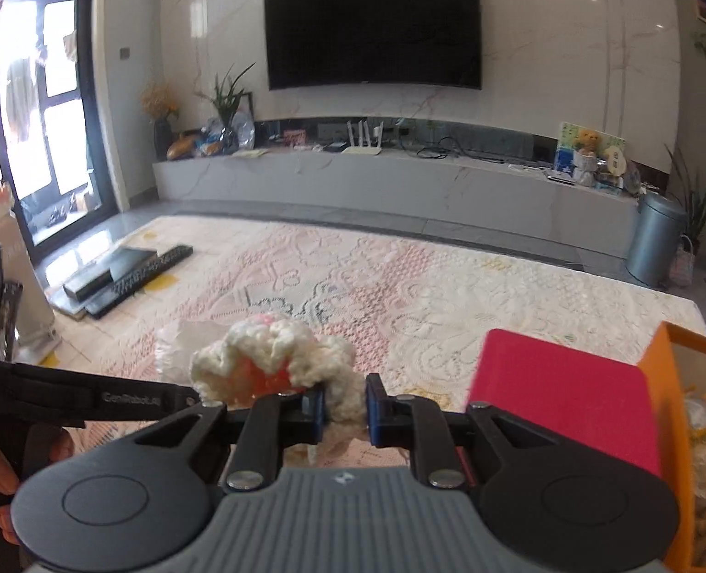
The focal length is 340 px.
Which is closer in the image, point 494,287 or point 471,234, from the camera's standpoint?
point 494,287

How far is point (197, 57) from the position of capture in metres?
1.839

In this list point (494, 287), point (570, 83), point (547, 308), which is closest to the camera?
point (547, 308)

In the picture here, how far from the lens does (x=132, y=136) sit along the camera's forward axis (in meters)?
2.055

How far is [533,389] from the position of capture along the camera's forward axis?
153 mm

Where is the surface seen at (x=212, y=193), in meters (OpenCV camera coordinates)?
(-0.939, -0.632, 2.109)

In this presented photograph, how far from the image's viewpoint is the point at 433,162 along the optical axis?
153.3 cm

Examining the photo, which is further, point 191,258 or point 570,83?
point 570,83

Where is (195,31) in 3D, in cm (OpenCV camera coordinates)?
(-109.0, -180.7, 172.4)

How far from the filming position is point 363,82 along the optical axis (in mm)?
1571

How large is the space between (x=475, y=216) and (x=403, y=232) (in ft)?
1.227

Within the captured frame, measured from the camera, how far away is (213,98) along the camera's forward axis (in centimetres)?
189.0

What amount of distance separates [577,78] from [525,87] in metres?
0.303

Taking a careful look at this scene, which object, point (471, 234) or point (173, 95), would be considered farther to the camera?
point (173, 95)

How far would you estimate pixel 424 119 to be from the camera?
5.430 ft

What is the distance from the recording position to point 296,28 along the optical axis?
1.489 meters

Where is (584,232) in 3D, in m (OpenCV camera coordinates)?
(1.125, -0.272, 1.381)

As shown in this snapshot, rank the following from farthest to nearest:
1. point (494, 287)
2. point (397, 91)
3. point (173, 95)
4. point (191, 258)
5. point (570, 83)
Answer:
point (173, 95), point (397, 91), point (570, 83), point (191, 258), point (494, 287)

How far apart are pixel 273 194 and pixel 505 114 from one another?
1.374 m

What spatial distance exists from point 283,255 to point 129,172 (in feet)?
8.051

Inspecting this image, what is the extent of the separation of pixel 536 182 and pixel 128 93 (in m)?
2.755

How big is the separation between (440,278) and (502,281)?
0.093m

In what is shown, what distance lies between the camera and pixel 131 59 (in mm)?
1751
